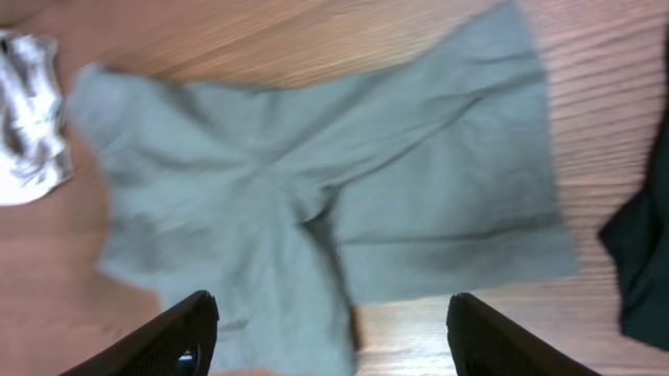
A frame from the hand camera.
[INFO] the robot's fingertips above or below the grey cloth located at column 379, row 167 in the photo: below
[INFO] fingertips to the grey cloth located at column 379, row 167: 27.1 cm
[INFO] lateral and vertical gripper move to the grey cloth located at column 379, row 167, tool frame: right 4.9 cm, then down 5.8 cm
